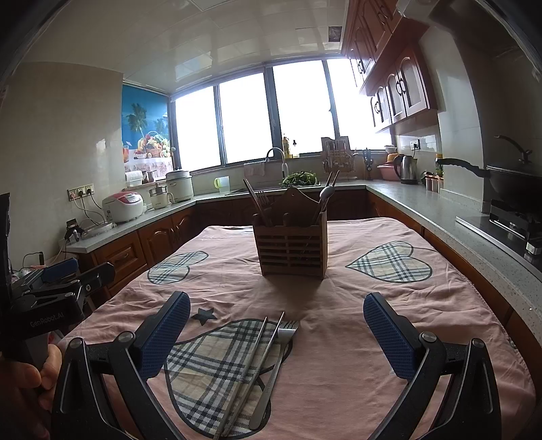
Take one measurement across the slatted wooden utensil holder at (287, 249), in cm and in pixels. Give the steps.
Physical size: about 15.0 cm
Edge pixels: (259, 257), (327, 244)
Size in pixels = sqrt((327 - 259)^2 + (257 - 244)^2) = 69 px
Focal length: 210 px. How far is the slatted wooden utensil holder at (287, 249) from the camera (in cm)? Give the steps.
Depth = focal length * physical size / size in pixels = 210 * 15.0 / 69 = 45.7 cm
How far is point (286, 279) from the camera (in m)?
0.436
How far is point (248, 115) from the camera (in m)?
2.146
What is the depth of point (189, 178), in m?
1.882
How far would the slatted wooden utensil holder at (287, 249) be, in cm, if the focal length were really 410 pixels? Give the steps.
Depth = focal length * physical size / size in pixels = 410 * 15.0 / 69 = 89.1 cm
